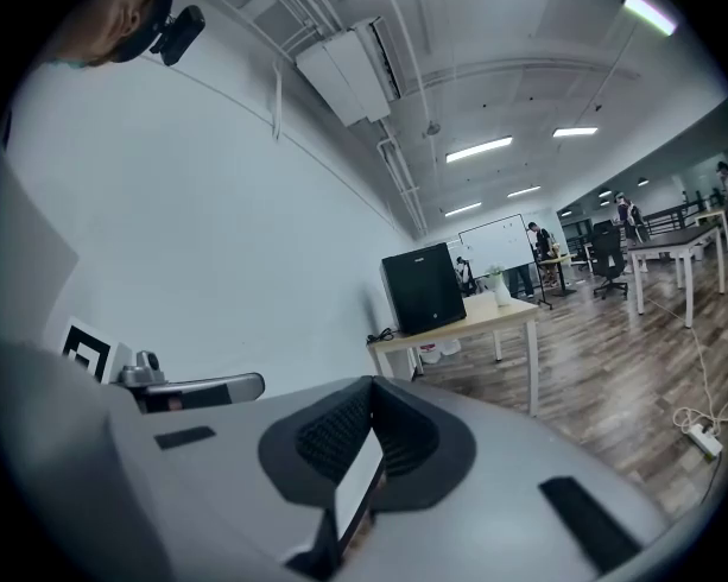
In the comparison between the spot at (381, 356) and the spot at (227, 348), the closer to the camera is the spot at (227, 348).
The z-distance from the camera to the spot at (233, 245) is 53.1 centimeters.
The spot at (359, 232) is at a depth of 161.8 centimeters.
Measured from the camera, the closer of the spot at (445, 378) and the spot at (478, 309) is the spot at (478, 309).
